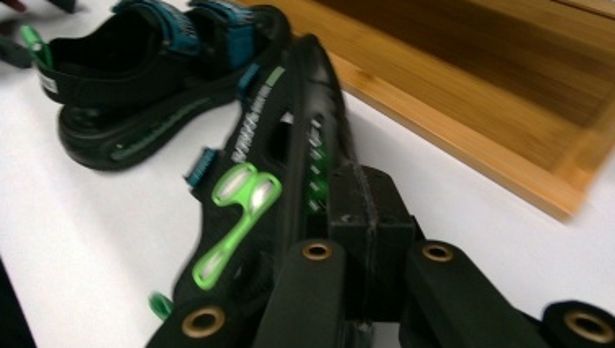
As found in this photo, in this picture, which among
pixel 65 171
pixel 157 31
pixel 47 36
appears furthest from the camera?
pixel 47 36

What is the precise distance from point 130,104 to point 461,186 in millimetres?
220

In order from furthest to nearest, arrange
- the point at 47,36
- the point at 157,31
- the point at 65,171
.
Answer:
1. the point at 47,36
2. the point at 65,171
3. the point at 157,31

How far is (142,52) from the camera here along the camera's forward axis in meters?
0.257

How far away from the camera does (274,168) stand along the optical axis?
15.1 cm

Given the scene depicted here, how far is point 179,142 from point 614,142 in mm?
293

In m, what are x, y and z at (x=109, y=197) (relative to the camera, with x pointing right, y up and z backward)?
(-0.134, -0.016, -0.245)

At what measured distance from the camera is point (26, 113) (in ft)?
1.008

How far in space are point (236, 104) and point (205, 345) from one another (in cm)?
24.6

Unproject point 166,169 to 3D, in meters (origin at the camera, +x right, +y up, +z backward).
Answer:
(-0.099, 0.003, -0.253)

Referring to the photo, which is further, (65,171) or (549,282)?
(65,171)

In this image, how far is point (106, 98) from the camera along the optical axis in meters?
0.217

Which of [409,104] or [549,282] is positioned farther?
[409,104]

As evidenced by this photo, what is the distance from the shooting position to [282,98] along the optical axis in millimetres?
163

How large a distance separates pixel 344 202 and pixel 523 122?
0.675 ft

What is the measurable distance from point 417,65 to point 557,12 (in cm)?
14.3

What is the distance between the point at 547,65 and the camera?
26.1 centimetres

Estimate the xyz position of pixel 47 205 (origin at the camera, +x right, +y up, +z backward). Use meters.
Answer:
(-0.177, -0.022, -0.247)

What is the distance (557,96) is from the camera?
0.795 ft

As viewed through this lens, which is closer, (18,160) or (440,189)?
(440,189)

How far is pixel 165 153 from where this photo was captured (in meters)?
0.262

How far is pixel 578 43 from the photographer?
27.2 centimetres

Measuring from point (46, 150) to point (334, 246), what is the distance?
0.293 meters
